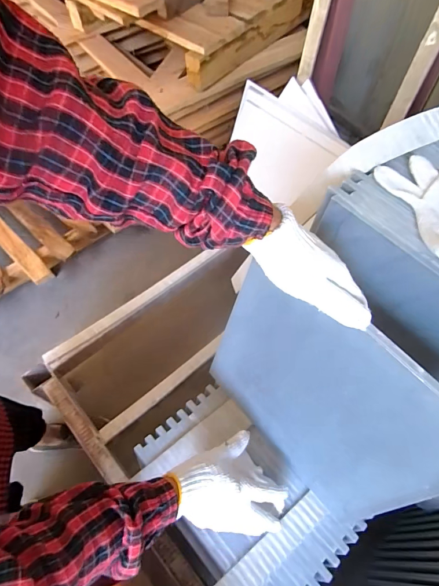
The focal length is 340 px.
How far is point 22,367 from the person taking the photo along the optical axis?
1086mm

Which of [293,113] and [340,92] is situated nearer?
[293,113]

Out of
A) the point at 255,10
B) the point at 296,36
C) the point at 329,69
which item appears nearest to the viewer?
the point at 329,69

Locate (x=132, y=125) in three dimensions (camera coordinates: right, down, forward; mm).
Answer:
(-55, -106, 234)

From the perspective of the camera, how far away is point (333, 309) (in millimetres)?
309

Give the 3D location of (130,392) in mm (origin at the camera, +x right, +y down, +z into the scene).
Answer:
(-272, 314, 1060)

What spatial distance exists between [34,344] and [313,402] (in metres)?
1.01

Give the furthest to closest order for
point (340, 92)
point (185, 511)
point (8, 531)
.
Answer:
point (340, 92) > point (185, 511) > point (8, 531)

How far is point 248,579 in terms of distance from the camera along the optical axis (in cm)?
43.7

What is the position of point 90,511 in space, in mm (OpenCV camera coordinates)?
(-119, 206, 313)

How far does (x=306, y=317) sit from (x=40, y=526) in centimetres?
31.7

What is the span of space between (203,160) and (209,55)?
0.82 metres

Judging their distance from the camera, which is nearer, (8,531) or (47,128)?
(47,128)

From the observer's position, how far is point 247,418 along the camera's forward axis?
55.1 centimetres

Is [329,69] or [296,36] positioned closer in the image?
[329,69]

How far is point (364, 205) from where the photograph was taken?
0.39 m

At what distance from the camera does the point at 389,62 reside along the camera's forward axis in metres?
1.22

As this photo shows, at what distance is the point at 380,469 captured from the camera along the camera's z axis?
0.37 metres

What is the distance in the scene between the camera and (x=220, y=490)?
0.41 metres

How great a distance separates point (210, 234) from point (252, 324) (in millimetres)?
199

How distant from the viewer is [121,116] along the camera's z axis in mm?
235

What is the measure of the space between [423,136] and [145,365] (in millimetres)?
947

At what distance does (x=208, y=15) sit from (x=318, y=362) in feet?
3.40
